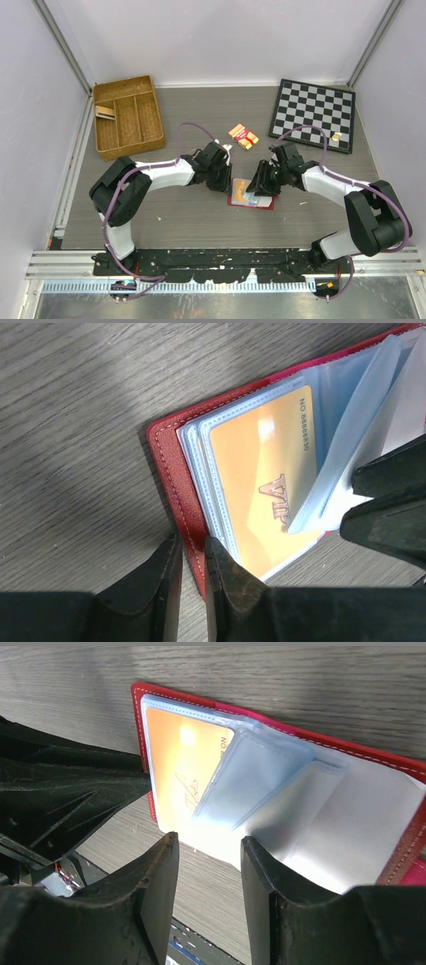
**Question:** what's the forward distance to the orange-yellow credit card @ <258, 482> from the fingertips along the gripper's axis
Use cm.
**Answer:** Measured along the approach axis, the fingertips are short of the orange-yellow credit card @ <258, 482> by 2.0 cm.

**Question:** Can you confirm the jaws are lined up with the orange-yellow credit card @ <258, 482> to within 2 cm?
**Answer:** no

